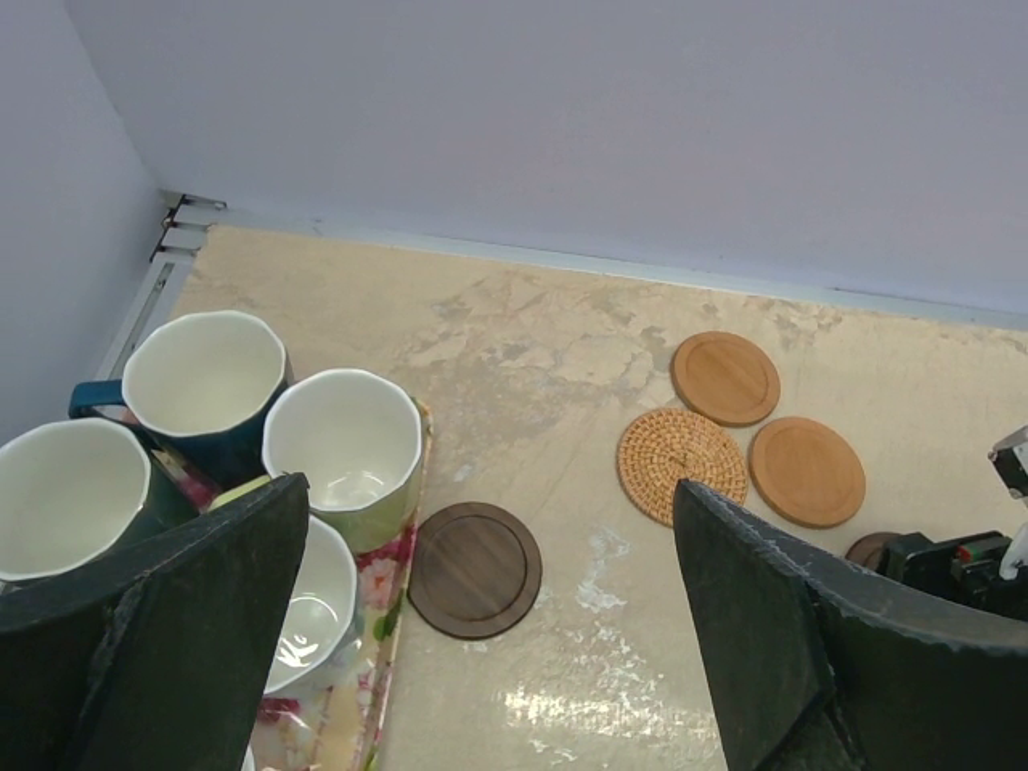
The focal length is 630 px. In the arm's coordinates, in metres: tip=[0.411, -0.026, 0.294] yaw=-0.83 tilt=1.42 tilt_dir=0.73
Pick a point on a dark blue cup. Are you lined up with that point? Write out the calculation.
Dark blue cup: at (201, 384)
Going straight down, the gripper lands at: (464, 681)
Error right in the picture ~ -0.164 m
Error up in the picture ~ 0.146 m
Picture right, in the arm's axes = (cos(yaw), sin(yaw)) = (cos(-0.83), sin(-0.83)) = (0.675, -0.738)
Picture up, in the arm's axes = (-sin(yaw), cos(yaw)) = (0.738, 0.675)
Move = error right * picture right + error up * picture up = -0.164 * (0.675, -0.738) + 0.146 * (0.738, 0.675) = (-0.003, 0.220) m
Goal = tip + move = (0.411, -0.026) + (-0.003, 0.220) = (0.408, 0.194) m
Length of the move = sqrt((-0.003)**2 + 0.220**2) = 0.220 m
Lined up (within 0.02 m)? 0.220 >= 0.02, so no
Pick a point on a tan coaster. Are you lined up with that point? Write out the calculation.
Tan coaster: at (723, 376)
Going straight down, the gripper lands at: (464, 681)
Error right in the picture ~ 0.201 m
Error up in the picture ~ 0.229 m
Picture right, in the arm's axes = (cos(yaw), sin(yaw)) = (cos(-0.83), sin(-0.83)) = (0.675, -0.738)
Picture up, in the arm's axes = (-sin(yaw), cos(yaw)) = (0.738, 0.675)
Move = error right * picture right + error up * picture up = 0.201 * (0.675, -0.738) + 0.229 * (0.738, 0.675) = (0.305, 0.006) m
Goal = tip + move = (0.411, -0.026) + (0.305, 0.006) = (0.716, -0.020) m
Length of the move = sqrt(0.305**2 + 0.006**2) = 0.305 m
Lined up (within 0.02 m)? 0.305 >= 0.02, so no
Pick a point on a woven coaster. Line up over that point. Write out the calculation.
Woven coaster: at (669, 445)
Going straight down, the gripper lands at: (464, 681)
Error right in the picture ~ 0.147 m
Error up in the picture ~ 0.164 m
Picture right, in the arm's axes = (cos(yaw), sin(yaw)) = (cos(-0.83), sin(-0.83)) = (0.675, -0.738)
Picture up, in the arm's axes = (-sin(yaw), cos(yaw)) = (0.738, 0.675)
Move = error right * picture right + error up * picture up = 0.147 * (0.675, -0.738) + 0.164 * (0.738, 0.675) = (0.220, 0.002) m
Goal = tip + move = (0.411, -0.026) + (0.220, 0.002) = (0.631, -0.024) m
Length of the move = sqrt(0.220**2 + 0.002**2) = 0.220 m
Lined up already (within 0.02 m)? 0.220 >= 0.02, so no
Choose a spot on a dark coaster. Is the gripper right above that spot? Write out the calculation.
Dark coaster: at (476, 577)
Going straight down, the gripper lands at: (464, 681)
Error right in the picture ~ 0.005 m
Error up in the picture ~ 0.062 m
Picture right, in the arm's axes = (cos(yaw), sin(yaw)) = (cos(-0.83), sin(-0.83)) = (0.675, -0.738)
Picture up, in the arm's axes = (-sin(yaw), cos(yaw)) = (0.738, 0.675)
Move = error right * picture right + error up * picture up = 0.005 * (0.675, -0.738) + 0.062 * (0.738, 0.675) = (0.049, 0.038) m
Goal = tip + move = (0.411, -0.026) + (0.049, 0.038) = (0.460, 0.012) m
Length of the move = sqrt(0.049**2 + 0.038**2) = 0.062 m
Lined up (within 0.02 m)? 0.062 >= 0.02, so no
